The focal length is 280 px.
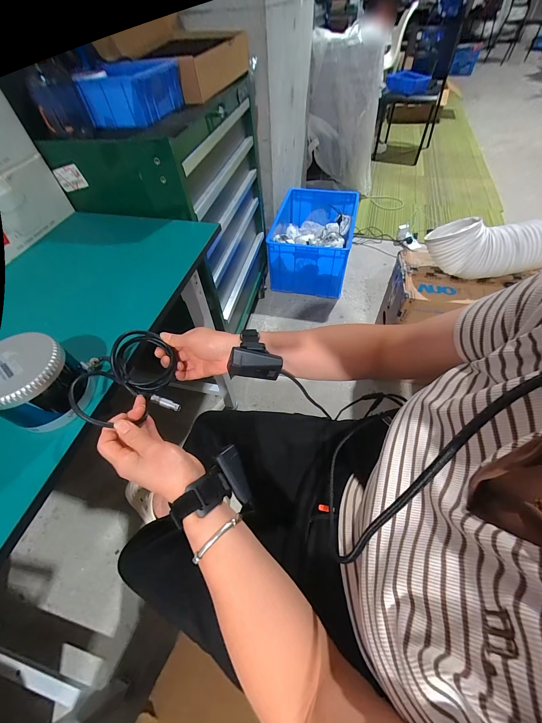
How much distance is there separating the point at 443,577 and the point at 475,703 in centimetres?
5.6

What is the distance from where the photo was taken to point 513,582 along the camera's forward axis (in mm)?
148

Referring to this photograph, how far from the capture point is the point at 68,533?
0.932 m

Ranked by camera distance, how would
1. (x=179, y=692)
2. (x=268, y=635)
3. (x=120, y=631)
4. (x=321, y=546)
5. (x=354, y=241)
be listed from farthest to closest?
(x=354, y=241) → (x=120, y=631) → (x=179, y=692) → (x=321, y=546) → (x=268, y=635)

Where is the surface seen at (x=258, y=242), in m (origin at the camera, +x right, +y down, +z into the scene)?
(-0.058, -0.564, 1.326)

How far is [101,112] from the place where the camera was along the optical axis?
64.1 cm

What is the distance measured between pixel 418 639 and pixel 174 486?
24.0 centimetres

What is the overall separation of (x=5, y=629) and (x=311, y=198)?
2.233 meters

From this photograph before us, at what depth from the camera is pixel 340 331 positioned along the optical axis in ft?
1.329

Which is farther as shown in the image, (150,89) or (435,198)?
(435,198)

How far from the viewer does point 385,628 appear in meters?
0.187

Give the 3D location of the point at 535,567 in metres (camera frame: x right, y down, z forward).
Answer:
(0.130, 0.101, 0.137)

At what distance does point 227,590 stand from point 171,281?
1.948 feet

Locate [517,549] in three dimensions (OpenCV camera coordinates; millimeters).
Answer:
(131, 100, 148)

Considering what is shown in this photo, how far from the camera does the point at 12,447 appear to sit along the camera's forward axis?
34.2 cm

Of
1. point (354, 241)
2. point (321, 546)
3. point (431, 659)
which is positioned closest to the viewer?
point (431, 659)

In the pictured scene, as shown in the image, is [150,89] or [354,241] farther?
[354,241]

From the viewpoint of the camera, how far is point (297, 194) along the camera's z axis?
1.704 metres

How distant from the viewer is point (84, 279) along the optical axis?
606 millimetres

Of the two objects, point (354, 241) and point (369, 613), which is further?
point (354, 241)

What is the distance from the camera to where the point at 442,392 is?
263mm

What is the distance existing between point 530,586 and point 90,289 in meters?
0.762

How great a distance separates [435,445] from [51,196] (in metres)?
0.890
